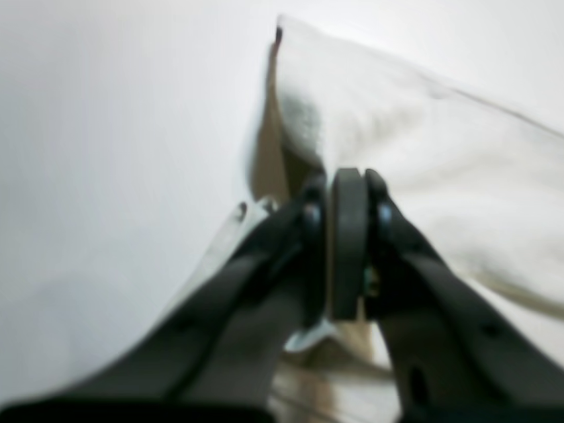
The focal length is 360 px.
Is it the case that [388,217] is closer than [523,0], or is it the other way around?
[388,217]

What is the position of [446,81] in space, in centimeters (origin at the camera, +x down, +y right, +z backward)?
(-6.6, 8.3, -17.1)

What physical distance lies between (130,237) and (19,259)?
4.5 cm

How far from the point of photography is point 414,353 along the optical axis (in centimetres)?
7.5

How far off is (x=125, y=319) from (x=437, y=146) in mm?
158

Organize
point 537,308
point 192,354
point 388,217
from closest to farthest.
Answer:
point 192,354 < point 388,217 < point 537,308

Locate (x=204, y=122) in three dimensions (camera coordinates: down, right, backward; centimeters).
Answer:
(-4.0, -3.4, -17.1)

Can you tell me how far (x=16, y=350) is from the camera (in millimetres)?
164

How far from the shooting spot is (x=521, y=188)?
16.2 centimetres

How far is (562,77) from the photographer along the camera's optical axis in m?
0.173

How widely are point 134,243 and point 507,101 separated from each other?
0.630 feet

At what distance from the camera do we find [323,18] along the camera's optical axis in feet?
0.576

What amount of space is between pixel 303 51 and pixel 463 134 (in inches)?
3.37

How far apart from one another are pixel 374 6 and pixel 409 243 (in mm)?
145

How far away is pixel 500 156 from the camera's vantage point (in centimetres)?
16.1

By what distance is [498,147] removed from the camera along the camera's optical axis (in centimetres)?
16.1

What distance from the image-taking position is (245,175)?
0.555ft

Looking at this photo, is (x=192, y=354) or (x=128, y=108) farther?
(x=128, y=108)

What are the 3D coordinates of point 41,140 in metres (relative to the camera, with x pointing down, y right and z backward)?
(-0.030, -0.102, -0.171)

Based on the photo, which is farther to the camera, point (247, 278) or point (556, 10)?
point (556, 10)

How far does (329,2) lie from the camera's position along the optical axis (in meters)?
0.176

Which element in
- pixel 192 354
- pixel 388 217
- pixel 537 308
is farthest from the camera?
pixel 537 308
